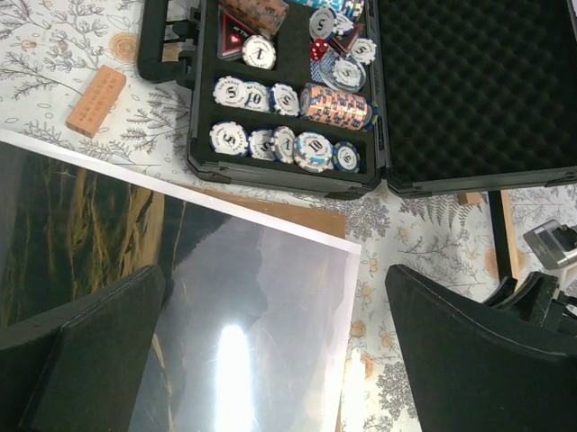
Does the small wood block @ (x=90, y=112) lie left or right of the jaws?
Should be left.

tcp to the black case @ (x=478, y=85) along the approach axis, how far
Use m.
0.313 meters.

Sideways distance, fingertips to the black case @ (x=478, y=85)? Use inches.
Should be 8.7 inches right.

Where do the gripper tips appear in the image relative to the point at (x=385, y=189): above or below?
In the image, the gripper tips are below the point at (x=385, y=189).

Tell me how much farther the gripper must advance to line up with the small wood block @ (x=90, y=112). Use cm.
About 24.0 centimeters along the axis.

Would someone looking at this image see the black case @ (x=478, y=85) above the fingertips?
Yes.

